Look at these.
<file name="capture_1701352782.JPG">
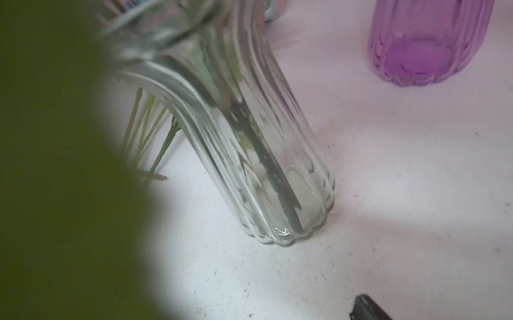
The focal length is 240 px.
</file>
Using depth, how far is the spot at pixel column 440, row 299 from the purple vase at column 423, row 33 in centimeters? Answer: 22cm
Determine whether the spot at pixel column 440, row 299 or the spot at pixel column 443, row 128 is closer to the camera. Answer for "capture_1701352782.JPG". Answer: the spot at pixel column 440, row 299
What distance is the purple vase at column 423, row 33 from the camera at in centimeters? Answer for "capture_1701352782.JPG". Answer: 23cm
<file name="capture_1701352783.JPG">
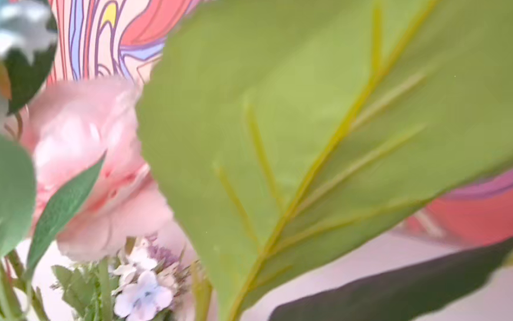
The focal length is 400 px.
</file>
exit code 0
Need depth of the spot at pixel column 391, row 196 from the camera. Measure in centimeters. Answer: 12cm
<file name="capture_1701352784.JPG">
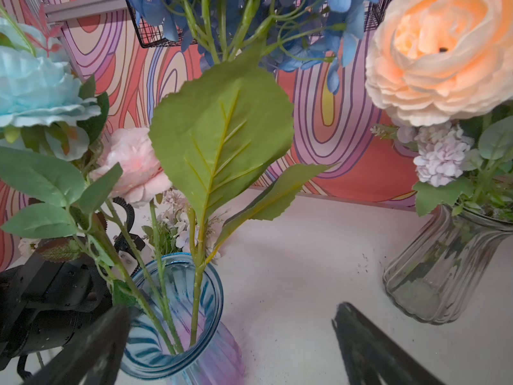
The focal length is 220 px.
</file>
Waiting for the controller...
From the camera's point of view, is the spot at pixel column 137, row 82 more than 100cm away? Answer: no
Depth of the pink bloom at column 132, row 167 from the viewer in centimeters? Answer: 16cm
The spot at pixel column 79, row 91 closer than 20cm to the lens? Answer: yes
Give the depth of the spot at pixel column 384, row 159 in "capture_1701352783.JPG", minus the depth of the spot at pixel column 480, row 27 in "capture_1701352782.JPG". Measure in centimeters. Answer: -12cm
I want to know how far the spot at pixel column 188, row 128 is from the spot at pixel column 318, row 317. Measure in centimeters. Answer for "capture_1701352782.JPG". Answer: 18cm
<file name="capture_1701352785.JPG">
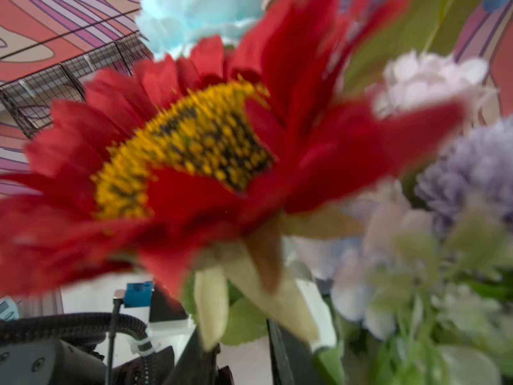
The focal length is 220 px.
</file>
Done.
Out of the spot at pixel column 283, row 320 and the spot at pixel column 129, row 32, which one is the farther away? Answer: the spot at pixel column 129, row 32
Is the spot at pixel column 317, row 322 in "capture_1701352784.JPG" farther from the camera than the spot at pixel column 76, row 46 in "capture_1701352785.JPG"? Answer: no
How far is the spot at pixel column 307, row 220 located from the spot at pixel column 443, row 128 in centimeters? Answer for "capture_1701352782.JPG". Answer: 16cm
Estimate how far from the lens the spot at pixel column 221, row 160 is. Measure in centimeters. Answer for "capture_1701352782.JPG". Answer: 16cm
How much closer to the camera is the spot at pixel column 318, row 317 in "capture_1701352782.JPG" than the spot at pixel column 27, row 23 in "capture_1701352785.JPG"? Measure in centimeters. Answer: 21cm
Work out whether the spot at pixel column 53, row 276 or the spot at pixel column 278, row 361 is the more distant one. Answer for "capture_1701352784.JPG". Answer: the spot at pixel column 278, row 361
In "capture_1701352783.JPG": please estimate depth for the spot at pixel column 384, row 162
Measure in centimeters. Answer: 11cm
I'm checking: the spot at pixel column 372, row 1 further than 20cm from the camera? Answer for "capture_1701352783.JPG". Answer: no
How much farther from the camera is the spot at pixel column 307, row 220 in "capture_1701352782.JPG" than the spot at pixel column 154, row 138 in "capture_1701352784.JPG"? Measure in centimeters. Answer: 7cm
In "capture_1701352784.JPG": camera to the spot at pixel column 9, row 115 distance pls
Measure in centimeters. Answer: 10cm
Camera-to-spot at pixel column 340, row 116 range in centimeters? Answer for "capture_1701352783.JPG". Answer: 10cm
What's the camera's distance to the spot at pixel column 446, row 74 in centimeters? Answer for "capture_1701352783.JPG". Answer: 10cm
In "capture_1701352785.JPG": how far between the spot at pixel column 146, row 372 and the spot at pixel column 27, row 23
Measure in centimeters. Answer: 63cm
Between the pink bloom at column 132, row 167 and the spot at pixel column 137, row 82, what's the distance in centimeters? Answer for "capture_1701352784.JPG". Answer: 59cm
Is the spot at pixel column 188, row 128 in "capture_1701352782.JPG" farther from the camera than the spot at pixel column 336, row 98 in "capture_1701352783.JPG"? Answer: yes
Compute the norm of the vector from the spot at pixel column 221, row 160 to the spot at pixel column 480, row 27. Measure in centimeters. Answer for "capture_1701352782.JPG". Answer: 27cm
